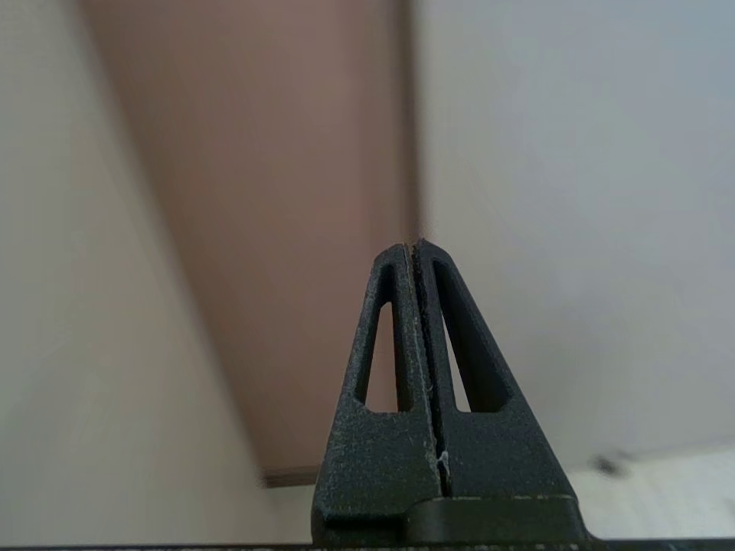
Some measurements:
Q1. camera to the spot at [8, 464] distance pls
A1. It's about 10.6 inches away.

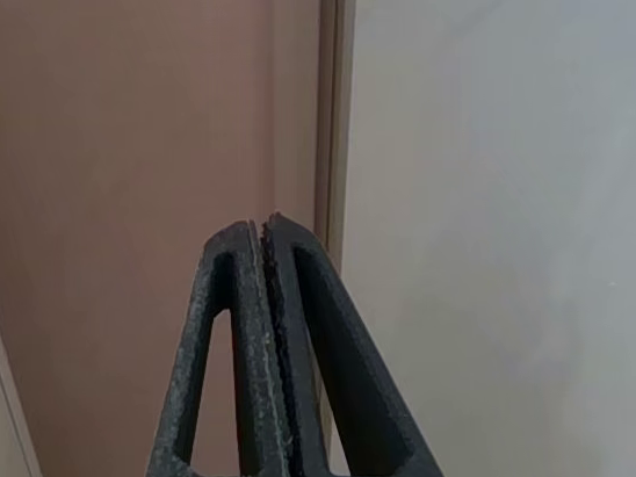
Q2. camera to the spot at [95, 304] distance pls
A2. It's about 27.4 inches away.

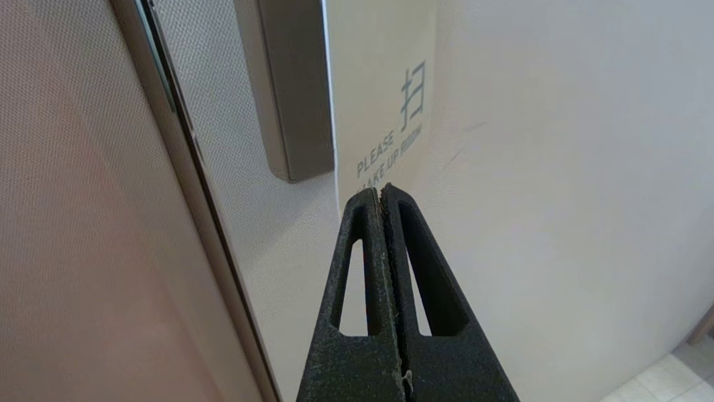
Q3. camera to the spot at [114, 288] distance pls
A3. It's about 12.9 inches away.

